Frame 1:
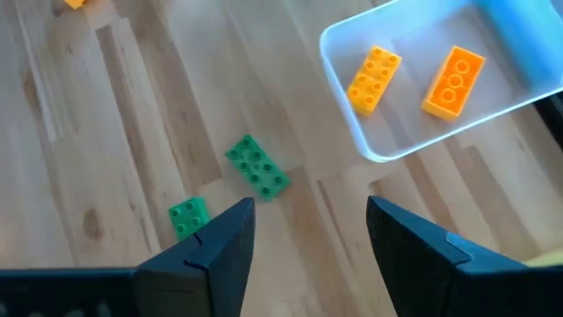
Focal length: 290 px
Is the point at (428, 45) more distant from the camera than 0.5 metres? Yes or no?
No
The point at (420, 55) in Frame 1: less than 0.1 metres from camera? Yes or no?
No
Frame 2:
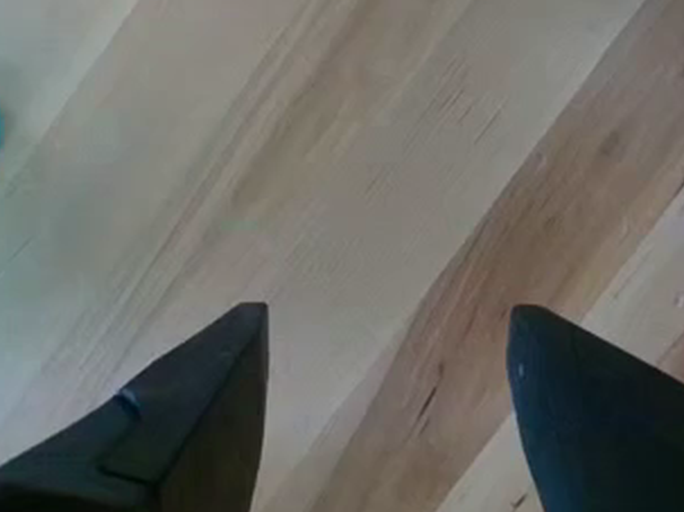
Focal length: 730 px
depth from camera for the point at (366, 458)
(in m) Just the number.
0.239
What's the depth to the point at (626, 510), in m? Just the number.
0.075
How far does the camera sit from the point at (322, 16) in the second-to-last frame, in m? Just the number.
0.320
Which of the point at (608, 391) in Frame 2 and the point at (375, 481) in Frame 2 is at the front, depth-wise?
point at (608, 391) in Frame 2
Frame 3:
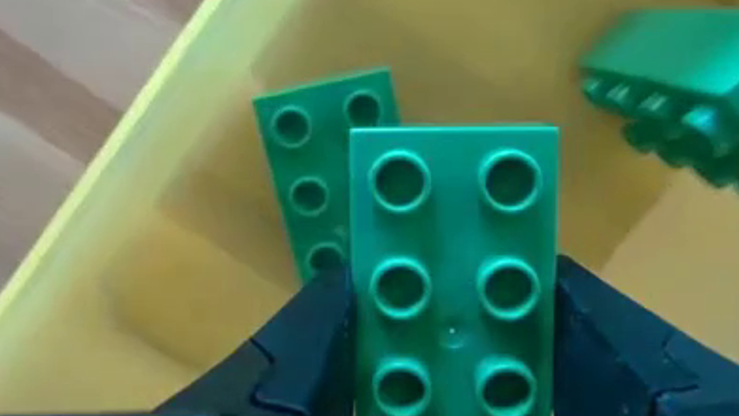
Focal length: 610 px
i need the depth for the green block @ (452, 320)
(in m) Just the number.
0.094
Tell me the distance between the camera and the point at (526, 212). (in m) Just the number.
0.091
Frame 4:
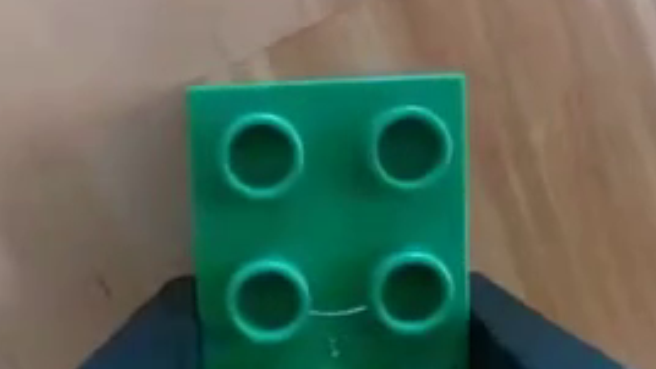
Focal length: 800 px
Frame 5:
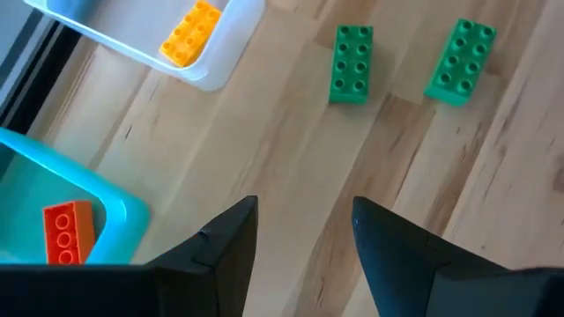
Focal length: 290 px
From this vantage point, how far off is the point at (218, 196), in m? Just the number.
0.259
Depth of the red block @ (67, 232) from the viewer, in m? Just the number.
0.250
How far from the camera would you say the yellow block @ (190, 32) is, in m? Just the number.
0.262
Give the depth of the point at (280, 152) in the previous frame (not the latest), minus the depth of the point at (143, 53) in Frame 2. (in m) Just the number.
-0.150
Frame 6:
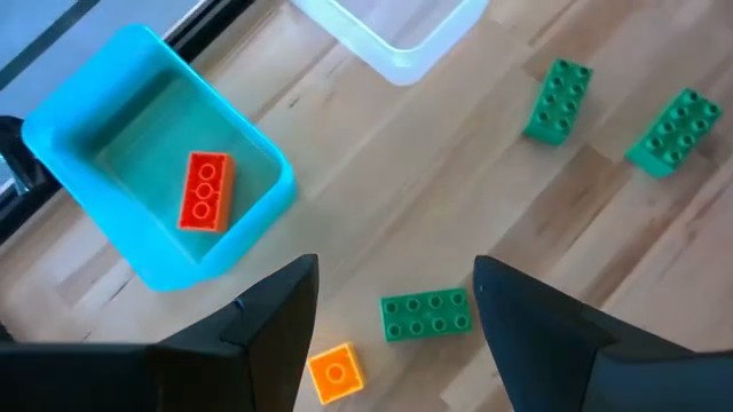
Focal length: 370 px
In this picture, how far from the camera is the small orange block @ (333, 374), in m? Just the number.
0.266
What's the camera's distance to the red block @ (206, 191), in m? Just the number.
0.305
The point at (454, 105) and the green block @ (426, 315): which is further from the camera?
point at (454, 105)
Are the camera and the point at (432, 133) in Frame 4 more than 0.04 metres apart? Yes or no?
Yes
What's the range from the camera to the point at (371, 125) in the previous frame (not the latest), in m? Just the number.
0.248
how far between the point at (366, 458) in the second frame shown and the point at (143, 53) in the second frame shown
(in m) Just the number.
0.152
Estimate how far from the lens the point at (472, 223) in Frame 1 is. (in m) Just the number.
0.274
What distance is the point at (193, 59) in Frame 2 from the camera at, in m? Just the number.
0.237
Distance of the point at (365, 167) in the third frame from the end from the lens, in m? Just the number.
0.089
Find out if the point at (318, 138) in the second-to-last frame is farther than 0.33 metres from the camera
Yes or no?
No
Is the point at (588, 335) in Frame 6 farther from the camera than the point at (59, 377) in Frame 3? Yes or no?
No
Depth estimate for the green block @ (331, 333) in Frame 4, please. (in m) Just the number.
0.090
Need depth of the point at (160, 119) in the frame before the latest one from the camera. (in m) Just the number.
0.278
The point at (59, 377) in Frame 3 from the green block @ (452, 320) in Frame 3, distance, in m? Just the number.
0.136
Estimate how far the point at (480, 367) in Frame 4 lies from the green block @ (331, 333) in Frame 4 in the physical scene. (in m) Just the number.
0.016
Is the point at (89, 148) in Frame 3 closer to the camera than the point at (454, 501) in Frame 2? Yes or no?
Yes
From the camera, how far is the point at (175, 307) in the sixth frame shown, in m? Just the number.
0.307
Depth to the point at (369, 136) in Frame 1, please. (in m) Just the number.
0.295
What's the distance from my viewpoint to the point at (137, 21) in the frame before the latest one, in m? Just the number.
0.294
